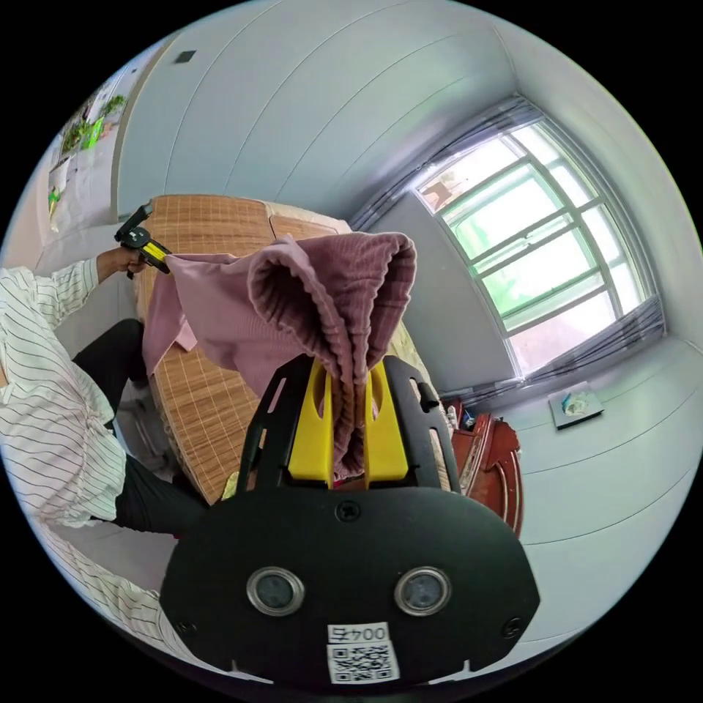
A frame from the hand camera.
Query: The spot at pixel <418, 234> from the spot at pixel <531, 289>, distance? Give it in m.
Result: Approx. 1.700 m.
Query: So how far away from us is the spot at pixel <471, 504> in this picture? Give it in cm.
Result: Approx. 4.5 cm.
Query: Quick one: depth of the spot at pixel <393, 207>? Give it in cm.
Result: Approx. 246.6 cm.
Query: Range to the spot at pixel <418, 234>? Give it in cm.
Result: Approx. 242.6 cm.
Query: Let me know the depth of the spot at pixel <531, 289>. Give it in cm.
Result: Approx. 200.6 cm.
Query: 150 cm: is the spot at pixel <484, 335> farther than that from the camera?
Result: Yes.
